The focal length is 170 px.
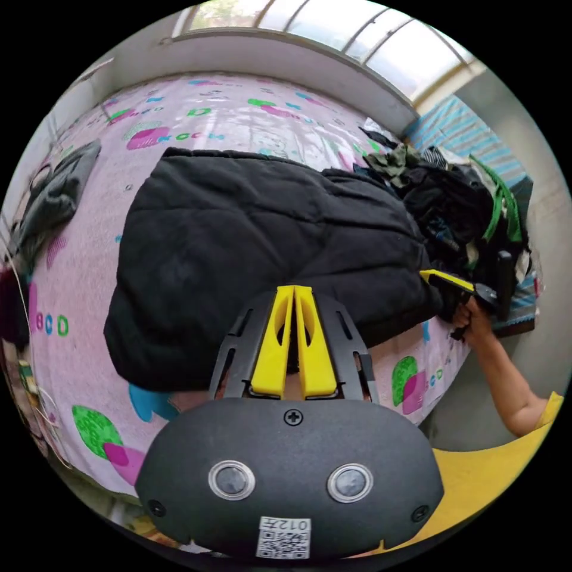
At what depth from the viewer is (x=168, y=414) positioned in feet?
0.628

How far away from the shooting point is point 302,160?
1.478ft

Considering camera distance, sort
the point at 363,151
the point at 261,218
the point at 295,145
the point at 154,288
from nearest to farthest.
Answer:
the point at 154,288 < the point at 261,218 < the point at 295,145 < the point at 363,151

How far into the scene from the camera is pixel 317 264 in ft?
0.800

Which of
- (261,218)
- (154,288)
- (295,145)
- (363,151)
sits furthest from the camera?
(363,151)

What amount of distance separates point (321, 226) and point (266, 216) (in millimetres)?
94

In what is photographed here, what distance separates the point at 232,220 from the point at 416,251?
451 millimetres

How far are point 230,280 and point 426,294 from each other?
0.432 meters

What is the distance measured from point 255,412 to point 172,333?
17.0 centimetres

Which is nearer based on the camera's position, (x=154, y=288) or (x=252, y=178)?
(x=154, y=288)

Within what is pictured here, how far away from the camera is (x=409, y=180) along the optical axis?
0.561 meters

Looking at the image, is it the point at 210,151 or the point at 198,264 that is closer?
the point at 198,264

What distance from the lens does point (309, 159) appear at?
1.529 feet

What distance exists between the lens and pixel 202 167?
0.233 m

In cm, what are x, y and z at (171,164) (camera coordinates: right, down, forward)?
(-22.5, -24.2, 21.7)

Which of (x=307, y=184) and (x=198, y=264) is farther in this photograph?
(x=307, y=184)

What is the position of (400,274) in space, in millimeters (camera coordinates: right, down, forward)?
(233, -34, 302)

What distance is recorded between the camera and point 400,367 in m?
0.399

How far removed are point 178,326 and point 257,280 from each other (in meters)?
0.112

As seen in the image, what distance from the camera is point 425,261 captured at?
0.386 m

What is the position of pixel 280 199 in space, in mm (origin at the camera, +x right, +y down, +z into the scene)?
(-14, -156, 260)

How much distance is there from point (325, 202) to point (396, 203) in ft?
0.940

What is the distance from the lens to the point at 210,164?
242 millimetres
